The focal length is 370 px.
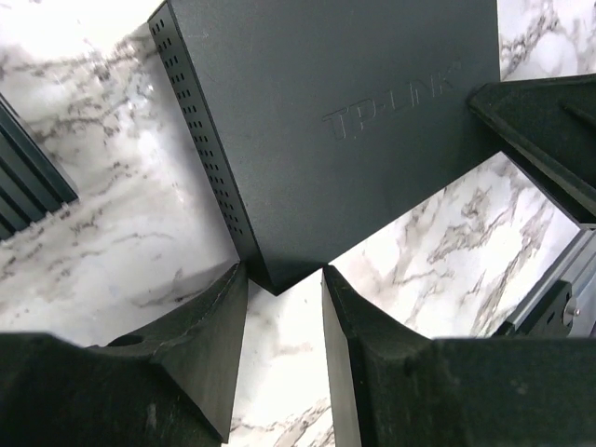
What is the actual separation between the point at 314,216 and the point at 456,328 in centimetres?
18.7

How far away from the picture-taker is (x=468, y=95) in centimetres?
17.2

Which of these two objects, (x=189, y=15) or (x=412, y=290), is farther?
(x=412, y=290)

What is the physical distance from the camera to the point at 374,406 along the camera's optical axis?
0.057 metres

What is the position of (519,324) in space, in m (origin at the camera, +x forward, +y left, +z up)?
(0.322, -0.195, -0.086)

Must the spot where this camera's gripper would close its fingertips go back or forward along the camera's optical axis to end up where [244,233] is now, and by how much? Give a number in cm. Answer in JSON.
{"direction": "back", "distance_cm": 2.1}

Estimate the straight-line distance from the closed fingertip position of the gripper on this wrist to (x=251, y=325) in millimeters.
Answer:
31

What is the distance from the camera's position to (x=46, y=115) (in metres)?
0.105

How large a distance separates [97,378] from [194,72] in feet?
0.269

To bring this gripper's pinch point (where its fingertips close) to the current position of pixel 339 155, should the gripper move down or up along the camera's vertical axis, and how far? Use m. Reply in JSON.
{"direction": "up", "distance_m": 0.045}

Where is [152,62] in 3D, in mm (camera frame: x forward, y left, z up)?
(118, 48, 54)

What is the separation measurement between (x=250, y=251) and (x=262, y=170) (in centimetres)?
3.2

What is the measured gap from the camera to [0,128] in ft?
0.263

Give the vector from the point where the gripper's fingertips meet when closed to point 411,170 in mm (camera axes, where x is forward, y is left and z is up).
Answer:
(9, -54, 44)

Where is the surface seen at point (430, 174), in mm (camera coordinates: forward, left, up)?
(168, -60, 25)

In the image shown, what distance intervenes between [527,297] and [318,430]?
0.237 meters

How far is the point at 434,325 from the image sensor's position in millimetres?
246

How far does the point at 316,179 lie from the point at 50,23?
0.090 m

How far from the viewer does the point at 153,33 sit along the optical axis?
11.3 centimetres

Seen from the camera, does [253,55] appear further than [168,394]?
Yes

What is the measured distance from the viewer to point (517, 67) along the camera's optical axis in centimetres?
24.2

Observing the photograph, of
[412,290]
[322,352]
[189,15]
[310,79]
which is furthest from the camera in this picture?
[412,290]

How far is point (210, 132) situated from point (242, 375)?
110mm

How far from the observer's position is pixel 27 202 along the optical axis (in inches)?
3.34

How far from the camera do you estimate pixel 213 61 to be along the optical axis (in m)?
0.101

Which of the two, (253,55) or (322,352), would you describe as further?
(322,352)

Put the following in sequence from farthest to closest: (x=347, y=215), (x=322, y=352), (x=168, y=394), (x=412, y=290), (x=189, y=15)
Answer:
(x=412, y=290) → (x=322, y=352) → (x=347, y=215) → (x=189, y=15) → (x=168, y=394)
